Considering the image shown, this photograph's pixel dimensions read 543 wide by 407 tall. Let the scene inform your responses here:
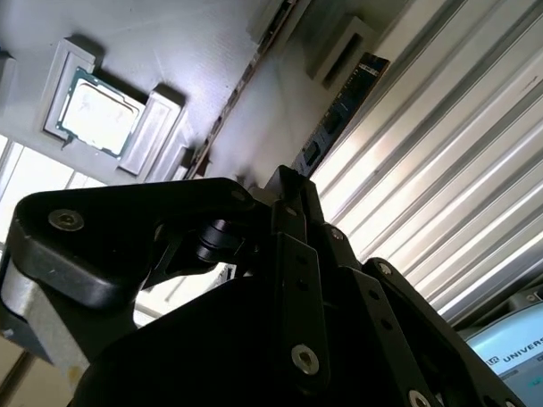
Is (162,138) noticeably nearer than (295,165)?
No

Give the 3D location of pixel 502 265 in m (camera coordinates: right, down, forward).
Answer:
(0.184, 0.049, 0.278)

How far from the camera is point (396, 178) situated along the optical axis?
23.4cm

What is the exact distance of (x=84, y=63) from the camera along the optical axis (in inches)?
6.98

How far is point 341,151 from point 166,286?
0.17 meters

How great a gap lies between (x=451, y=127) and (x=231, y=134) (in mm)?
136

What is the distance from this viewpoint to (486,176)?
23.7 cm

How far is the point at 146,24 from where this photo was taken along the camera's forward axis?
178 mm

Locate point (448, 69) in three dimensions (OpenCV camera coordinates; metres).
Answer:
(0.102, -0.077, 0.202)

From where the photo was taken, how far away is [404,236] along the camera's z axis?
0.848 feet

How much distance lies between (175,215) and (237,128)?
0.13 metres

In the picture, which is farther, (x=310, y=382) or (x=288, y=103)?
(x=288, y=103)

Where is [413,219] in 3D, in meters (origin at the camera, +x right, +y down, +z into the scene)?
(0.102, 0.011, 0.251)

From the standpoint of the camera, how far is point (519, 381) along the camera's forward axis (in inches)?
11.96

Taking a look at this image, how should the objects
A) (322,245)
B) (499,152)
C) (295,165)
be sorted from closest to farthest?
(322,245)
(295,165)
(499,152)

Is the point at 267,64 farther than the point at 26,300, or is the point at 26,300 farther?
the point at 267,64

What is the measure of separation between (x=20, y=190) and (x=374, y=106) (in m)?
0.23

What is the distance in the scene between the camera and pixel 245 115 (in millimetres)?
205

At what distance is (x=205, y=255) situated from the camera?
10.4 centimetres

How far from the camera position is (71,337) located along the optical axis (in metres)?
0.06

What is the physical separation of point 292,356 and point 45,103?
19.1 centimetres

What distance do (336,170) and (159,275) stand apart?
158 mm

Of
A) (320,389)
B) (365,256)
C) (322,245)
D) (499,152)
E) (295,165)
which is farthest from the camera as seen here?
(365,256)
